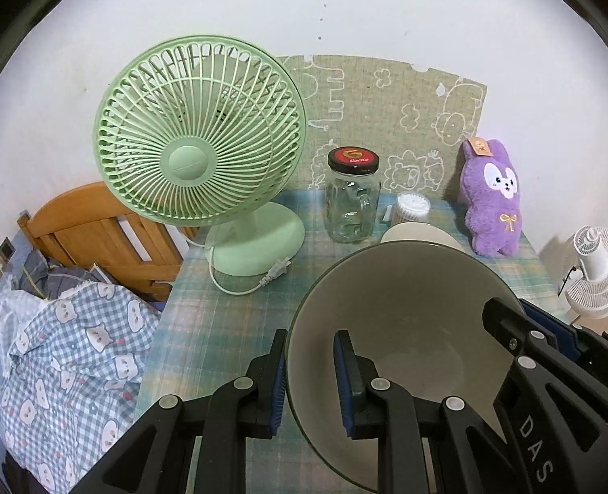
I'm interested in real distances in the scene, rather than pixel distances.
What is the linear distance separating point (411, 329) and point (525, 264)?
418 millimetres

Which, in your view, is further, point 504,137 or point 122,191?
point 504,137

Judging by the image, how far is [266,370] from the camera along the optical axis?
81mm

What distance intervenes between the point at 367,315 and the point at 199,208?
189 millimetres

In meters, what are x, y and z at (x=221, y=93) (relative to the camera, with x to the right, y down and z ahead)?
(-0.062, -0.117, 0.154)

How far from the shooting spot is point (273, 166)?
229mm

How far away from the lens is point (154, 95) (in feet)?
0.457

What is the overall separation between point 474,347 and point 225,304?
30.5cm

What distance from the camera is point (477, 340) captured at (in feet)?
0.366

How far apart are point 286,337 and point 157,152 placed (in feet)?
0.590

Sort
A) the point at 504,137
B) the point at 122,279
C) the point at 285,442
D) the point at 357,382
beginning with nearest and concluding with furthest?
the point at 357,382, the point at 285,442, the point at 504,137, the point at 122,279

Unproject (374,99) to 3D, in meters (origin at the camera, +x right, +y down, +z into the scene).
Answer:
(0.114, -0.251, 0.352)

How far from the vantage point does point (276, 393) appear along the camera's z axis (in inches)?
2.81

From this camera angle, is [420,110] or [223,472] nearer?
[223,472]

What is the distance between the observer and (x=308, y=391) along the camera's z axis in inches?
3.57

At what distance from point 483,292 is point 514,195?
365 mm

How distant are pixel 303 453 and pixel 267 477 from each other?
4.9cm

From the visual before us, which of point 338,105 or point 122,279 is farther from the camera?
point 122,279

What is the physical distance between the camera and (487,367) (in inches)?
3.95

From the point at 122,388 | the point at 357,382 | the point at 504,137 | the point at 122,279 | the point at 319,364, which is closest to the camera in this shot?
the point at 357,382

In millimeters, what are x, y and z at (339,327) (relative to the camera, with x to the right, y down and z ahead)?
(18, 42, 123)

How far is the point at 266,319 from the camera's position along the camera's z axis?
0.310 meters

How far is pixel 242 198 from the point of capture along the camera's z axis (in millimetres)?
244
